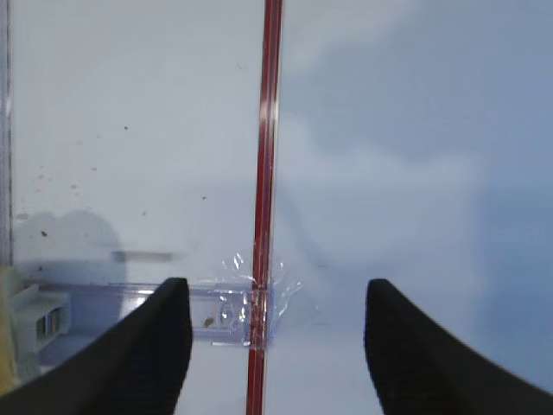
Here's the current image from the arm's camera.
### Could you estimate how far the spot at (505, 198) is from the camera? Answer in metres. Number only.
0.273

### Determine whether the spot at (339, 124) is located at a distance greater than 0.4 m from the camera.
no

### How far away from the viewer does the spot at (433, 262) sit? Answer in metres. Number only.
0.277

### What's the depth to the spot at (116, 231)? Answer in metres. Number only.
0.274

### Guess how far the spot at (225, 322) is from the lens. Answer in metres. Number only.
0.281

